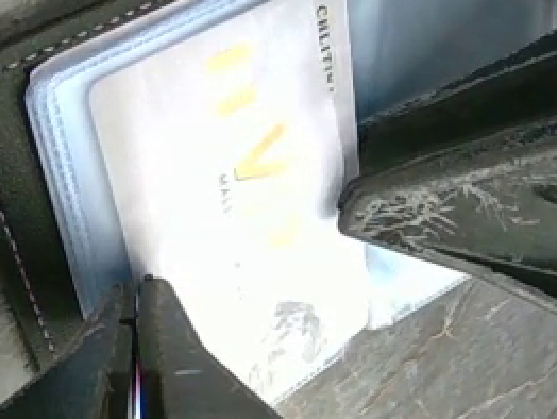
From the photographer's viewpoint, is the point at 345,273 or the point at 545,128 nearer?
the point at 545,128

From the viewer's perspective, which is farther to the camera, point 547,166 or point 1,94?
point 547,166

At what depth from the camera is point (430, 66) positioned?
18.4 centimetres

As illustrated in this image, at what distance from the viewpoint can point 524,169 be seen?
15.6 cm

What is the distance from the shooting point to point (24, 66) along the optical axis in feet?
0.39

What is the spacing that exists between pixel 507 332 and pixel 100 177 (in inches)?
7.53

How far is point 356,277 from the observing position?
187 millimetres

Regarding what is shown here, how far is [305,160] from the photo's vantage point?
0.16 m

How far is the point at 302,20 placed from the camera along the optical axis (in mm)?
148

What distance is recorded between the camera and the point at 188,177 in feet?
0.47

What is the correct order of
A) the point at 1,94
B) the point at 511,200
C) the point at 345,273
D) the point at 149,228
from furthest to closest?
the point at 345,273 → the point at 511,200 → the point at 149,228 → the point at 1,94

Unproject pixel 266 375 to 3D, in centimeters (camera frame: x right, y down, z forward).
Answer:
(-0.3, 3.5, 17.8)

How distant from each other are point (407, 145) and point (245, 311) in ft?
0.16

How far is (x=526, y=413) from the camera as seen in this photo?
0.33 meters

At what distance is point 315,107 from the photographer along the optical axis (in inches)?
6.23

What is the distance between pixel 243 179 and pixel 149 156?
0.069ft

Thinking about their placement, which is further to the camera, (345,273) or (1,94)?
(345,273)

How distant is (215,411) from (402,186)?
0.271ft

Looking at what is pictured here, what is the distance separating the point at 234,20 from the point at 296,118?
0.080ft

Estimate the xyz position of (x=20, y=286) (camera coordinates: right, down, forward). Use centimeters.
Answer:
(-4.3, 1.3, 13.4)

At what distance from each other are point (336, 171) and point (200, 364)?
7.4 centimetres

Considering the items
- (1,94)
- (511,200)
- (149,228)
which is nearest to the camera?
(1,94)

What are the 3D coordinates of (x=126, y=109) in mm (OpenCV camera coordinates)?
(-24, -16, 130)
